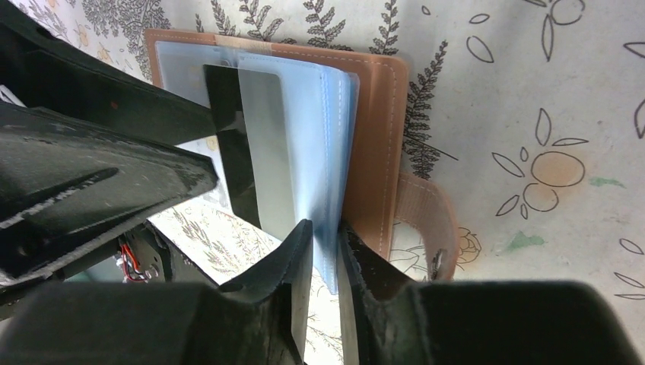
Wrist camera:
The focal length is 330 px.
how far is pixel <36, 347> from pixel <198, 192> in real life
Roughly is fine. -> 11 cm
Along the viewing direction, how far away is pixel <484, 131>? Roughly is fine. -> 10 cm
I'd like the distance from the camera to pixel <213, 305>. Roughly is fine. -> 4 cm
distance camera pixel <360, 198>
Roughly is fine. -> 14 cm
